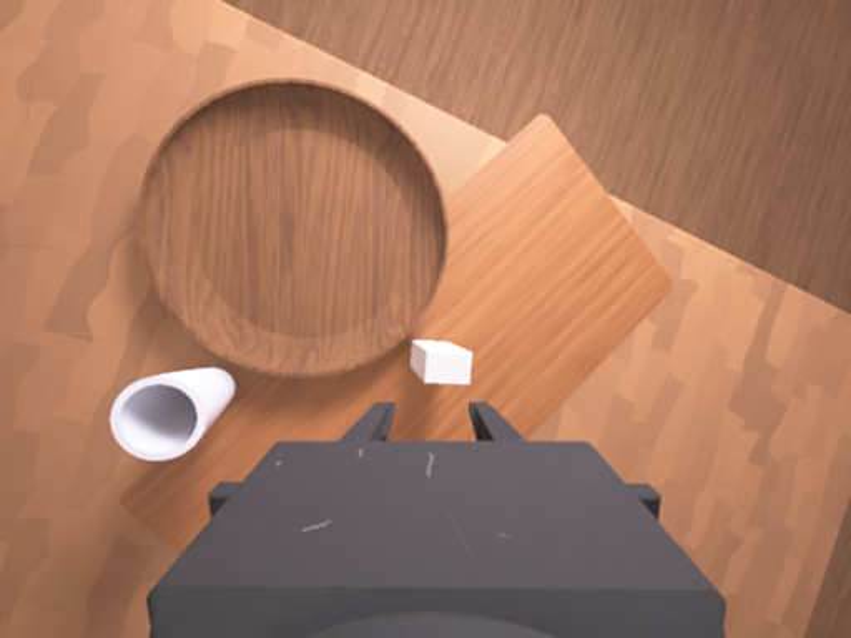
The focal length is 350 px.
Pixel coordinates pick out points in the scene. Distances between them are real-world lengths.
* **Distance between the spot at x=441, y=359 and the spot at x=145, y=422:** 197 mm
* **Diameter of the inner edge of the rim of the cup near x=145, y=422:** 42 mm
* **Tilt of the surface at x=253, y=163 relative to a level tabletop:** 0 degrees
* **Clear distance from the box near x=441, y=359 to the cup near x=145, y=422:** 138 mm
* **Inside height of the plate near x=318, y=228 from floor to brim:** 18 mm
